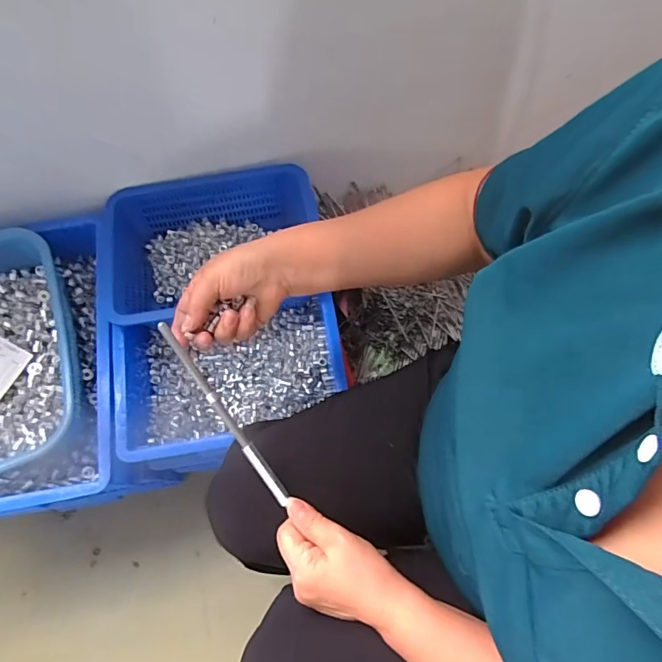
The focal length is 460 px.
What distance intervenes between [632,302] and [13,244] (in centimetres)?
76.7

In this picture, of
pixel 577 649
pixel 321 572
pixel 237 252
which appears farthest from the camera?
pixel 237 252

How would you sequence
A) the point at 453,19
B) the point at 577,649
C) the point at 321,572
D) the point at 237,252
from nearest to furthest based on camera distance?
the point at 577,649
the point at 321,572
the point at 237,252
the point at 453,19

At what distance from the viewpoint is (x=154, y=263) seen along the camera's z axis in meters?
0.744

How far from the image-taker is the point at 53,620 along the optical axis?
0.778 m

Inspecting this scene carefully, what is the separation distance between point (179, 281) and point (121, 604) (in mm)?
585

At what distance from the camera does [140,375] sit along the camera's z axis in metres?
0.695

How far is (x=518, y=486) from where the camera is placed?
0.763 feet

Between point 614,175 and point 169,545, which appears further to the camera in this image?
point 169,545

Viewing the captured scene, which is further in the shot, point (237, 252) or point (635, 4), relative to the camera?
point (635, 4)

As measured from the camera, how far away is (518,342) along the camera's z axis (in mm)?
240

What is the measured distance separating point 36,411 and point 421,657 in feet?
1.855

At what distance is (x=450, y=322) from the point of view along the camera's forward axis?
81.9 centimetres

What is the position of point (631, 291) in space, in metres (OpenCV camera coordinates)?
(0.128, -0.017, 0.198)

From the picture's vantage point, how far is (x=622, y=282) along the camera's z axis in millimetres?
202

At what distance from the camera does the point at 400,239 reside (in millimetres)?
425

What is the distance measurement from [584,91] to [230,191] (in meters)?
0.593

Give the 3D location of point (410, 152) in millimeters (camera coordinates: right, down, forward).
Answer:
(136, -305, 796)

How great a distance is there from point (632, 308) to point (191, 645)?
0.887 m

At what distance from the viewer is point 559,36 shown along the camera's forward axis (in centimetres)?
67.0

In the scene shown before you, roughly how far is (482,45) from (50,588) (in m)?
1.120

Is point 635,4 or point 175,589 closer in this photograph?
point 635,4

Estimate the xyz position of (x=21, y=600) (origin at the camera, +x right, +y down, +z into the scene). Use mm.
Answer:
(-548, 478, 788)
